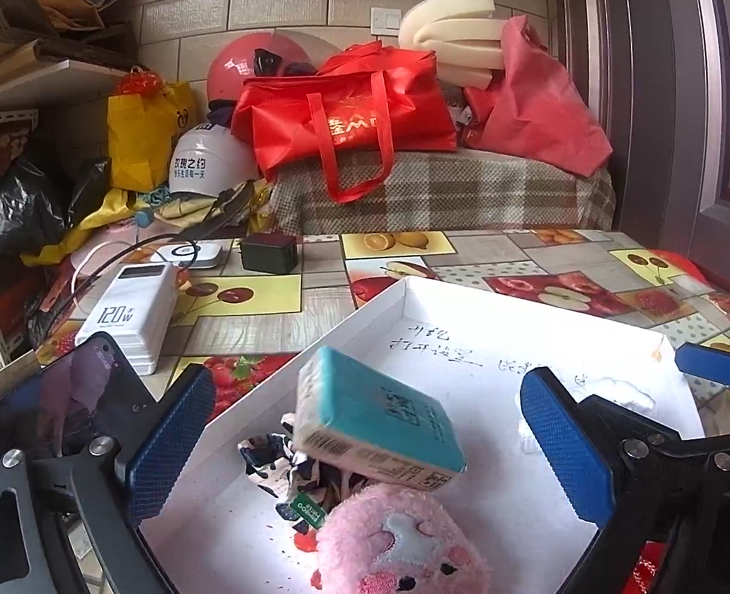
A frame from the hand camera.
Input: please estimate depth for point 148,386
Measure in millimeters. A rough figure will do. Write numbers in words.
Output: Two hundred forty-three millimetres
Input: depth of the white power bank
Measure in millimeters. A rough figure will do. Write numbers in words.
Output: Two hundred fifty-seven millimetres
Input: The teal tissue pack — depth in millimeters? A rough figure will do. Write numbers in words.
Output: One hundred thirty millimetres
Input: The pink plush toy is how far from the camera in millimeters? A rough figure will do. Write numbers in words.
Output: Ninety-nine millimetres
